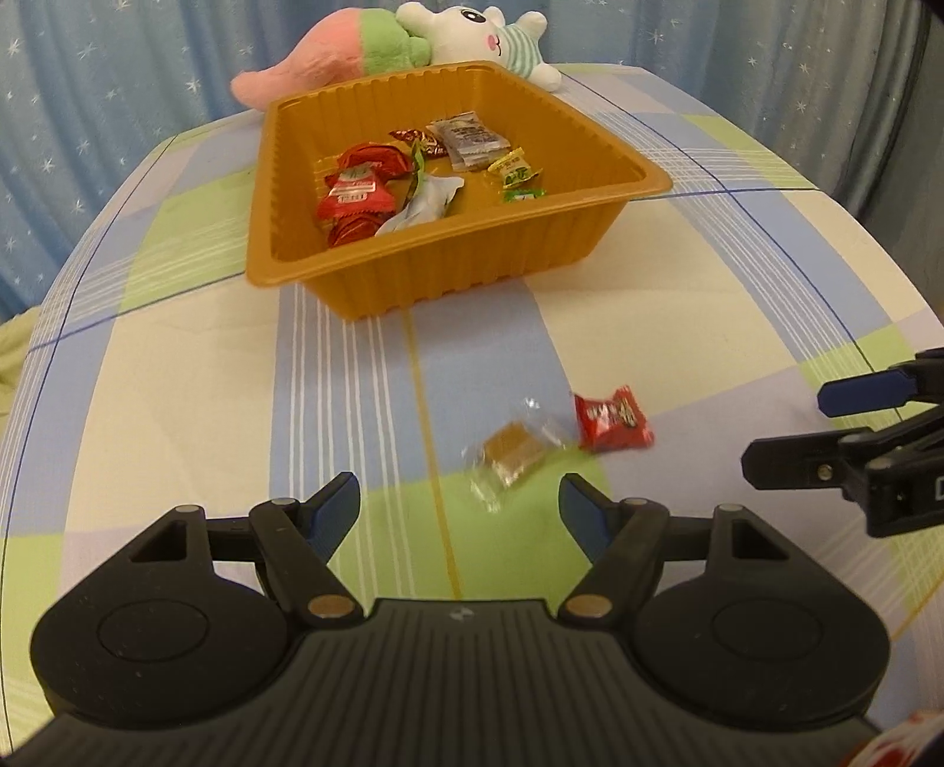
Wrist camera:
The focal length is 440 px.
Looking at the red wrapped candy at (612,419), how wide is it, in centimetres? 2.4cm
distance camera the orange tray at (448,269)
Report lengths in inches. 8.5in
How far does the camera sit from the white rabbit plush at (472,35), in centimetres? 37.1cm
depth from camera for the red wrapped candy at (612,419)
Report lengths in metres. 0.177m
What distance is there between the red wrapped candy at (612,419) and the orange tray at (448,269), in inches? 4.2in
